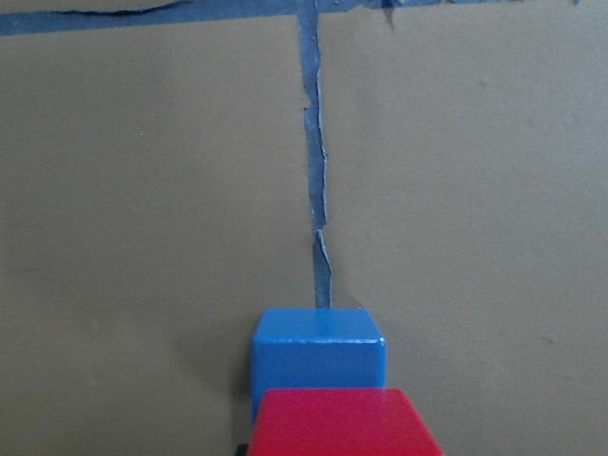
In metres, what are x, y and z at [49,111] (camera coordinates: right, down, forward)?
(-0.118, -0.055, 0.204)

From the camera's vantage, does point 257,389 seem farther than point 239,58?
No

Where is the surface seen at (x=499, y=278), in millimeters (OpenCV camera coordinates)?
(93, 23, 211)

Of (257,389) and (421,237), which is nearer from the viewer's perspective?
(257,389)

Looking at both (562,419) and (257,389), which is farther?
(562,419)

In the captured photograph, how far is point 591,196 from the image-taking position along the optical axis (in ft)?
0.686

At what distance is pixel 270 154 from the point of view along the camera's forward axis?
20.7 centimetres

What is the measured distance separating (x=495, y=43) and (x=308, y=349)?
162 millimetres

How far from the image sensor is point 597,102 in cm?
20.6

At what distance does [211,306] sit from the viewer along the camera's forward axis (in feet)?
0.692

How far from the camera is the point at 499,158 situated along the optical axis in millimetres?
208

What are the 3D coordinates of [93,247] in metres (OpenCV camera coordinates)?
(-0.100, 0.008, 0.209)

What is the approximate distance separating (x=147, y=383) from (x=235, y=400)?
4.3cm

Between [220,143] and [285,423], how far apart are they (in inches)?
5.04

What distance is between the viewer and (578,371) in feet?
0.703

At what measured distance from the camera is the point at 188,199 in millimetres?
208

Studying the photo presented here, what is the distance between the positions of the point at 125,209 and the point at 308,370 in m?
0.114

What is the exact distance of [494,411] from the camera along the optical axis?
0.215m

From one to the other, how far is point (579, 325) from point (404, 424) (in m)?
0.133

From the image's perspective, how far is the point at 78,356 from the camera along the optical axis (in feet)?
0.695

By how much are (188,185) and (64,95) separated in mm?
71
